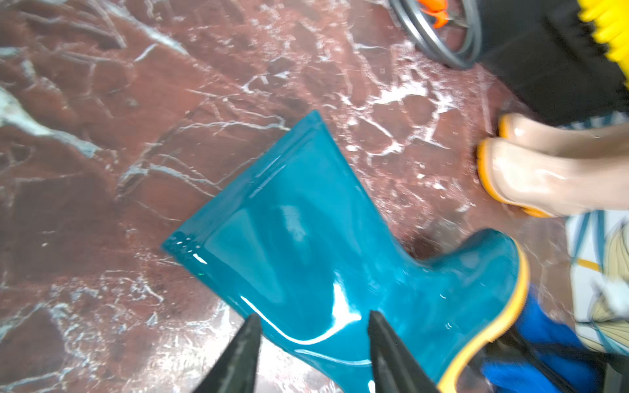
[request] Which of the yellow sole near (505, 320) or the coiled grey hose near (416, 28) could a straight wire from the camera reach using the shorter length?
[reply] the yellow sole
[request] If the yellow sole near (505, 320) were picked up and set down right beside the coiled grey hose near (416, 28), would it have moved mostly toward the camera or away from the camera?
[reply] away from the camera
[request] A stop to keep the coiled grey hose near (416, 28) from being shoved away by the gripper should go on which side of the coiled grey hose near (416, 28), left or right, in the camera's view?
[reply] right
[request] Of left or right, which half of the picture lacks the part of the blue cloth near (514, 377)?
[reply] left
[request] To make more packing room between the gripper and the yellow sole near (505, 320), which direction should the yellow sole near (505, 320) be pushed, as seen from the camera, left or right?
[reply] right
